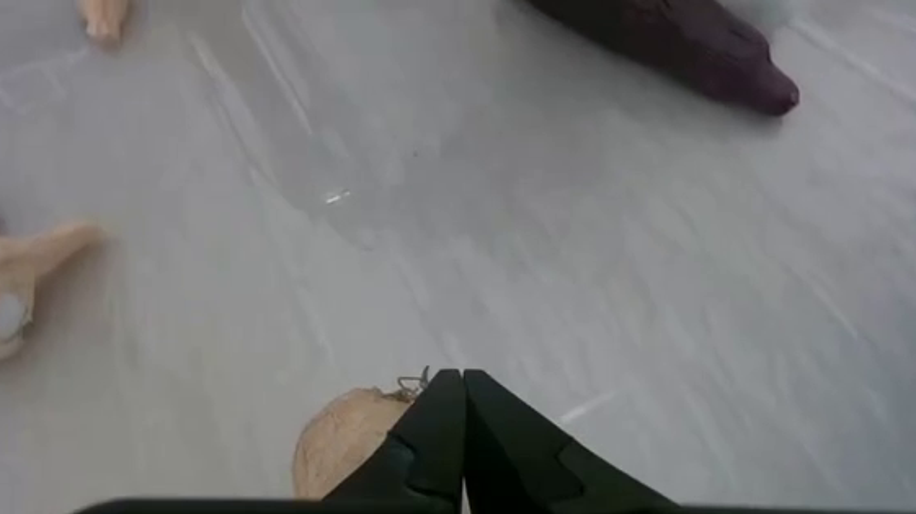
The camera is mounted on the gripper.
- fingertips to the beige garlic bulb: 3.6 cm
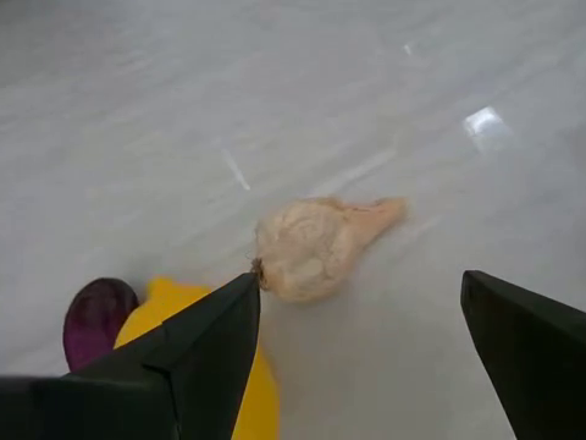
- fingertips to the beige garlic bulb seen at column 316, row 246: 3.9 cm
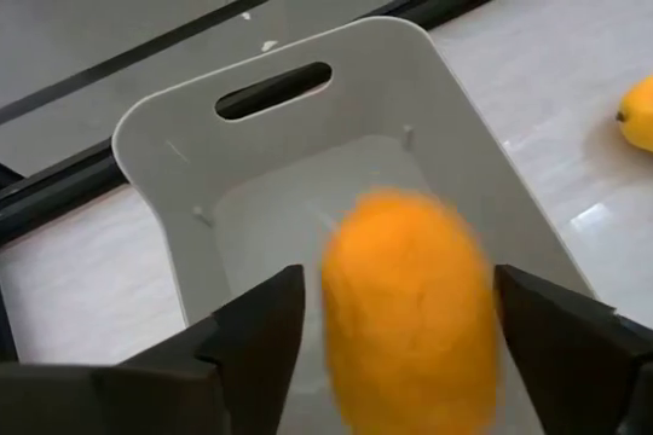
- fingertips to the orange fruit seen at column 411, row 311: 0.7 cm
